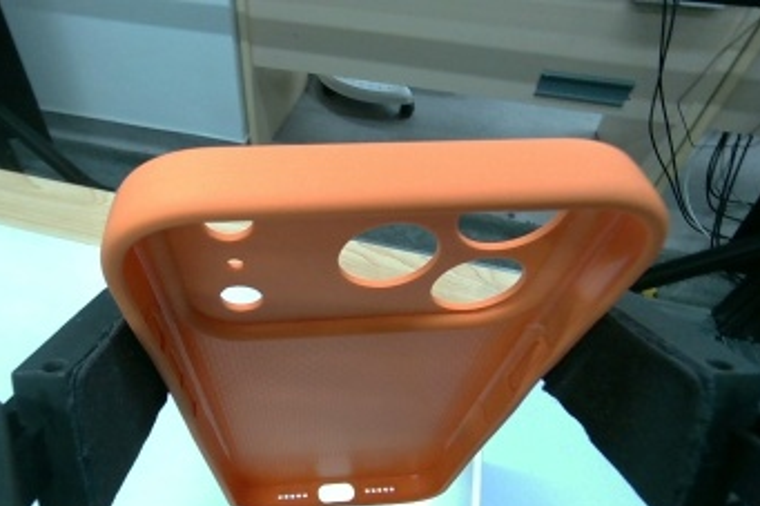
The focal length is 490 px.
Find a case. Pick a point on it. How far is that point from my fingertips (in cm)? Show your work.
Where the fingertips would meet: at (353, 295), depth ≈ 11.2 cm
Case: at (377, 177), depth ≈ 5.5 cm
Ahead = object depth − fingertip depth = 5.5 − 11.2 = -5.7 cm
Right of the fingertips ≈ -0.2 cm
Down from the fingertips ≈ -1.7 cm
Straight-line distance = √(ahead² + right² + down²) = √((-5.7)² + (-0.2)² + (-1.7)²) = 6.0 cm
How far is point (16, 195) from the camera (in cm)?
51.0
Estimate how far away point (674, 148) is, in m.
1.19
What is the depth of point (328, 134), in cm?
172.3
